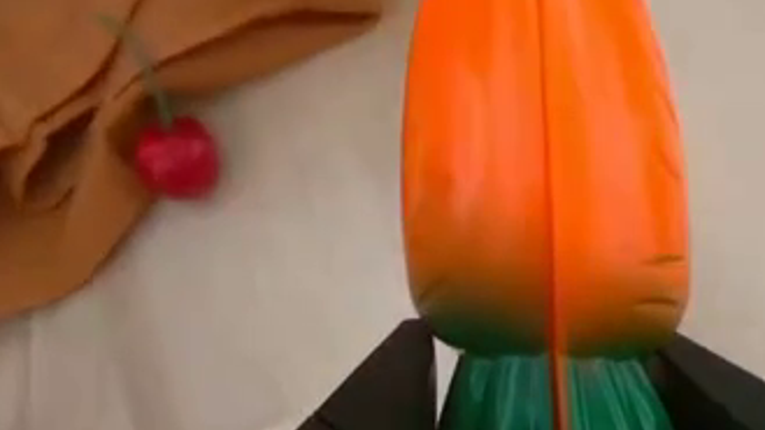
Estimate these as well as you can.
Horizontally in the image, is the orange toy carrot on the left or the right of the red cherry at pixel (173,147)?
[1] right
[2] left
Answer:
1
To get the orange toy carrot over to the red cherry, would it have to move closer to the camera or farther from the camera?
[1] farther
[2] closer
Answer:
1
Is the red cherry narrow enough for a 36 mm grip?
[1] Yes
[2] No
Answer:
1
